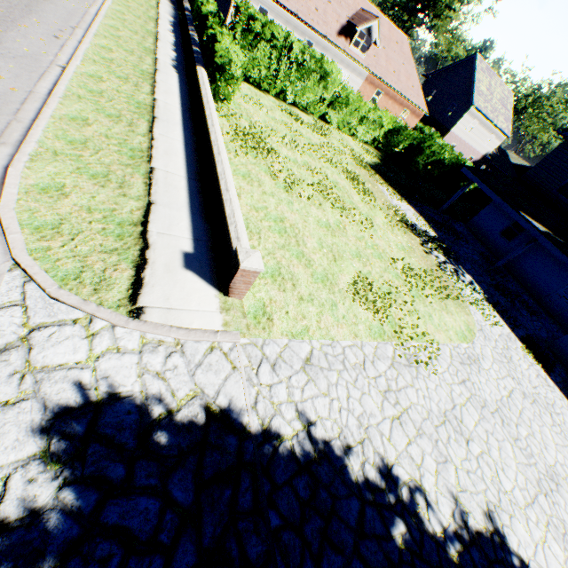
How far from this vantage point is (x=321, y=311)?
21.1ft

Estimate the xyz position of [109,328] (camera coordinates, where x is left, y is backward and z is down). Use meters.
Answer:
(2.39, -3.89, 0.61)

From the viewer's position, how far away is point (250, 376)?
14.9 feet

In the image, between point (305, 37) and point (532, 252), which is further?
point (305, 37)

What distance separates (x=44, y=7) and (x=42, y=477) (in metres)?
14.0

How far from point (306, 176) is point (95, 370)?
1003cm

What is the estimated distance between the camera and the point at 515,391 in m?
8.50

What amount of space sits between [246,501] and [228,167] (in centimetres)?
651

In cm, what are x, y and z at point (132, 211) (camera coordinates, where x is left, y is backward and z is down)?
(288, -540, -137)

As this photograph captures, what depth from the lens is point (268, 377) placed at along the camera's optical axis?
15.4ft

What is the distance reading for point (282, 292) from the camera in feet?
20.3

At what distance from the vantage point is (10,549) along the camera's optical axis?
93.6 inches

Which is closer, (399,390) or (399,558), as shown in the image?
(399,558)

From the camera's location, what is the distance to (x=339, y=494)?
4047 mm

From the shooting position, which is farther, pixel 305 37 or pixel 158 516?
pixel 305 37

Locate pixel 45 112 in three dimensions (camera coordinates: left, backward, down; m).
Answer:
(5.01, -5.97, -3.61)

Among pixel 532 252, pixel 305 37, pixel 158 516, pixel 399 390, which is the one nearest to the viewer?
pixel 158 516

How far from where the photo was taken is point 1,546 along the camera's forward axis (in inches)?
93.3

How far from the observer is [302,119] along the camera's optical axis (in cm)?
1683

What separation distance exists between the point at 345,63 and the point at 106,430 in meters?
36.8

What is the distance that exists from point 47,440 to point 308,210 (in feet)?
27.2

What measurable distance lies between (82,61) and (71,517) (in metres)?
10.8

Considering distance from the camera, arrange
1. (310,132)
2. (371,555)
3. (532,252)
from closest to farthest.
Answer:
(371,555), (310,132), (532,252)
